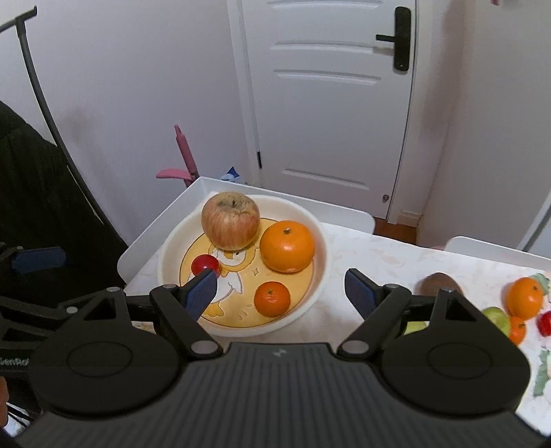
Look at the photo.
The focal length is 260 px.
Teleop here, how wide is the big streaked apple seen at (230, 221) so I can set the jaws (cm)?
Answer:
7 centimeters.
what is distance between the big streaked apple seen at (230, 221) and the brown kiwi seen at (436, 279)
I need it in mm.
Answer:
238 millimeters.
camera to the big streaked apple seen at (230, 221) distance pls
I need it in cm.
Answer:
28 centimeters.
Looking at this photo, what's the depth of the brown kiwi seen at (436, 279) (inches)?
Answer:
9 inches.
